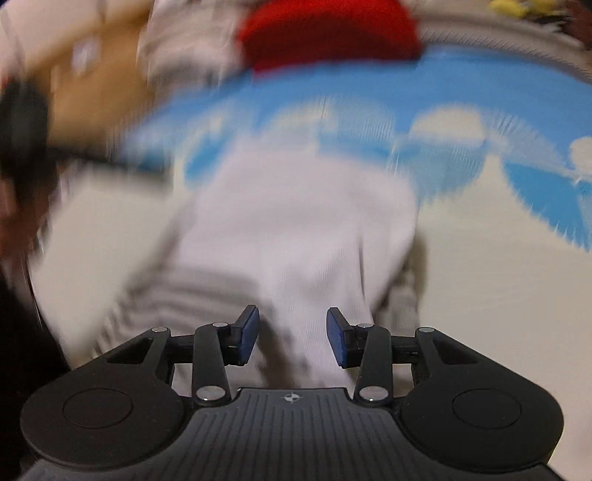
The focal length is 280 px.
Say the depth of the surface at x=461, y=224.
About 10.0 inches.

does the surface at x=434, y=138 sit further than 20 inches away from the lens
No.

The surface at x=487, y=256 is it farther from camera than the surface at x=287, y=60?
No.

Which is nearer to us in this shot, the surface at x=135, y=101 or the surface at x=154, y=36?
The surface at x=154, y=36.

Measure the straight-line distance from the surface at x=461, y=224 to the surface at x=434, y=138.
About 7.1 inches.

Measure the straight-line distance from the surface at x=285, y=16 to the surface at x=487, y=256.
About 31.4 inches.

